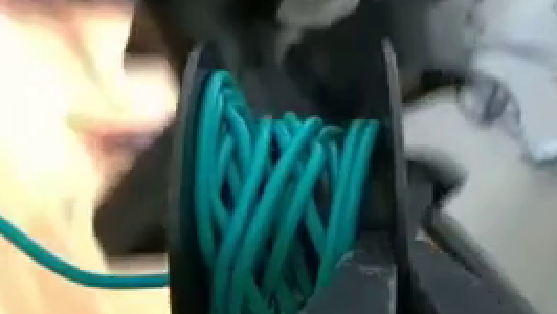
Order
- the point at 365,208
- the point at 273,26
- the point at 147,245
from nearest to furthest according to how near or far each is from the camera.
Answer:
the point at 365,208 < the point at 147,245 < the point at 273,26

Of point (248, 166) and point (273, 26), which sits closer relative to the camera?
point (248, 166)

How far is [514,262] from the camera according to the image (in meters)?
1.923

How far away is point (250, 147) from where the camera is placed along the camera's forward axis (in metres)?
0.112

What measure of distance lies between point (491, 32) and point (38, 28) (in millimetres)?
3190

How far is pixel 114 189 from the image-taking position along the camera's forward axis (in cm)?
20.4

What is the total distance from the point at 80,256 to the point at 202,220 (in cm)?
30.6

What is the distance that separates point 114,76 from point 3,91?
0.087m

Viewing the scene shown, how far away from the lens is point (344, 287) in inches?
3.28

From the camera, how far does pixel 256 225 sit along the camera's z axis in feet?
0.345

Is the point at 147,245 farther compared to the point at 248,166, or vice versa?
the point at 147,245

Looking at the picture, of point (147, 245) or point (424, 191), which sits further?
point (424, 191)

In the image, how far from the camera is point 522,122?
2.702m

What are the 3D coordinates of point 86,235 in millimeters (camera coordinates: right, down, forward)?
(-111, 46, 406)

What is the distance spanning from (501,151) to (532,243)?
48.1cm

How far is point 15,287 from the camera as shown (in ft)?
1.186

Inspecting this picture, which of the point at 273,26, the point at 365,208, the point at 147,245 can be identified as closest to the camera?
the point at 365,208

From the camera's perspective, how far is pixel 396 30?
0.238 m

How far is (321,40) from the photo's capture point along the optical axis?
0.259 meters

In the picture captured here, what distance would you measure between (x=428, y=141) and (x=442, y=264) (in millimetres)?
2224

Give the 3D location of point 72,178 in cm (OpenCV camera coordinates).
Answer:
(-12.8, 1.4, 43.6)

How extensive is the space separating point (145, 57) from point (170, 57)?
0.047m

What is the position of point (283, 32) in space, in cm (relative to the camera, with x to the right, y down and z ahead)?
(0.3, -4.9, 26.9)
